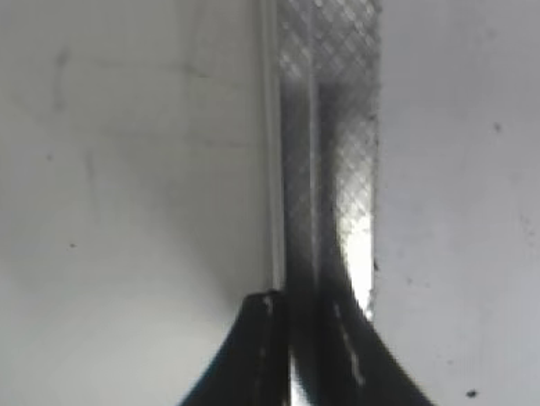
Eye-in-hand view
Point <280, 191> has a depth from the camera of 10.7 cm.
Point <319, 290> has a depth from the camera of 11.2 cm.
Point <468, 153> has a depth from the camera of 11.0 cm.
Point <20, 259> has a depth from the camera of 11.2 cm.
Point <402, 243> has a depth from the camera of 11.4 cm.
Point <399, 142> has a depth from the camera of 10.7 cm.
